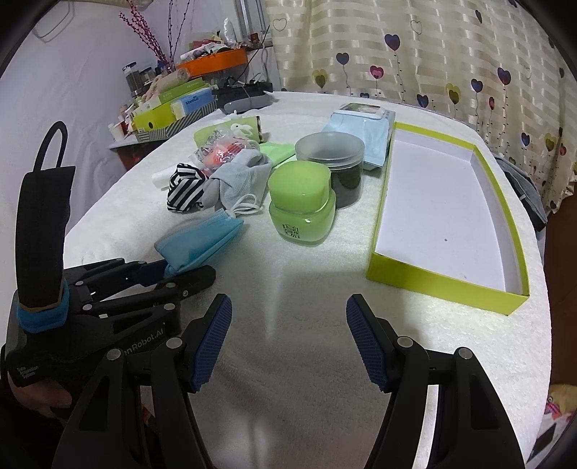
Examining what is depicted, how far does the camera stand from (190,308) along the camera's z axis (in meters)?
0.170

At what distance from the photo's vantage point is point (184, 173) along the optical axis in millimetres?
240

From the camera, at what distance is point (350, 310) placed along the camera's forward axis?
10.9 centimetres

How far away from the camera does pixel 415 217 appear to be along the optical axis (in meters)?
0.199

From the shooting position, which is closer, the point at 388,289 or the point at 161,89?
the point at 388,289

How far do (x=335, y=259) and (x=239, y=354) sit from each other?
0.108 meters

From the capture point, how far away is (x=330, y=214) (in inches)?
7.19

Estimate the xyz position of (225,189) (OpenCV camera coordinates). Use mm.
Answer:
(-62, -53, 213)

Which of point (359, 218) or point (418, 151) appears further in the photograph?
point (418, 151)

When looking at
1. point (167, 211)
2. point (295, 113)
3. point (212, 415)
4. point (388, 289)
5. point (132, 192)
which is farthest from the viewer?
point (295, 113)

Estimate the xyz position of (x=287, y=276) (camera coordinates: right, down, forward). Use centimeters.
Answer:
(0.0, 2.8, 18.1)

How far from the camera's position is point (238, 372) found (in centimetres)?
13.2

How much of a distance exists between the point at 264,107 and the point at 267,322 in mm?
555

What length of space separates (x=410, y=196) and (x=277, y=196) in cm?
15.8

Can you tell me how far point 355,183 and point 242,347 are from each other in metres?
0.178

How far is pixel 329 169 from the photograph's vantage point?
0.606 feet

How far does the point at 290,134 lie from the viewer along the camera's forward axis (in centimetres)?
36.5

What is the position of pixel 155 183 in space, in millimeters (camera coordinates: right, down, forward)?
(-201, -88, 287)

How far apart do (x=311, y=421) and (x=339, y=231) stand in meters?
0.161

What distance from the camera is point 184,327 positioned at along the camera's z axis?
15.8cm

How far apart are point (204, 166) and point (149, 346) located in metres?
0.230

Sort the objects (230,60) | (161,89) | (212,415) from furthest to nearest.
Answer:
(230,60)
(161,89)
(212,415)

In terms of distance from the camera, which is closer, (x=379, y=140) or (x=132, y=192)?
(x=379, y=140)
